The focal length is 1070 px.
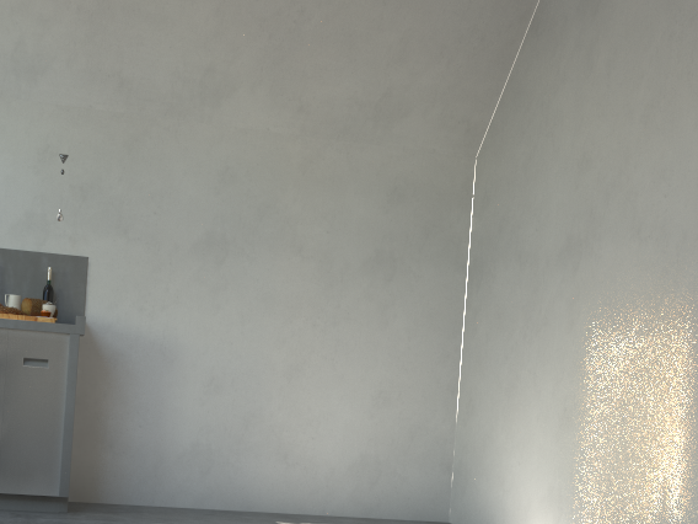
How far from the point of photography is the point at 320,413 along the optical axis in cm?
671

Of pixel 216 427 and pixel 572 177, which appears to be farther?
pixel 216 427

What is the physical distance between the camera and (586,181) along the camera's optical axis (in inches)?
220

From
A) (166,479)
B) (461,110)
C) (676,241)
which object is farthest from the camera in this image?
(461,110)

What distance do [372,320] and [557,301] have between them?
1466 mm

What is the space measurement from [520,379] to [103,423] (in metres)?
2.48

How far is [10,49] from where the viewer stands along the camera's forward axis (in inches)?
243

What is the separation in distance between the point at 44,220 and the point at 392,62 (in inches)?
89.5

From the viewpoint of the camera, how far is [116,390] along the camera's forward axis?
6.39 meters

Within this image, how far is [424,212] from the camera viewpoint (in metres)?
7.00

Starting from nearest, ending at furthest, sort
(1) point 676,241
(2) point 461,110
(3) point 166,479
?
(1) point 676,241 → (3) point 166,479 → (2) point 461,110

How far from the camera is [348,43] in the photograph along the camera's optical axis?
21.1 feet

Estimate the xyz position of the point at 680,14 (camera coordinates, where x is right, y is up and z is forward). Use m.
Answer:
(1.44, 1.06, 4.92)

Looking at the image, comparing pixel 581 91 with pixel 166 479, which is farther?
pixel 166 479

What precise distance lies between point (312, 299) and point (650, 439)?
2623mm

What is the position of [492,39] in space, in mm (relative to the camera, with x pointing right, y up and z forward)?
(844, 1280, 6553)

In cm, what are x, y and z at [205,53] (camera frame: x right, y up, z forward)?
(-82, 119, 636)

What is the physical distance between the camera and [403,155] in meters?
6.99

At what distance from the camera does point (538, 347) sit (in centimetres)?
589

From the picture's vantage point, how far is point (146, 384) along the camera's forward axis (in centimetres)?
644

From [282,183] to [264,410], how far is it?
1411 mm

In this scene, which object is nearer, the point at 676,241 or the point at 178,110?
the point at 676,241

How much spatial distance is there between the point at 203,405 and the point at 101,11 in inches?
92.2
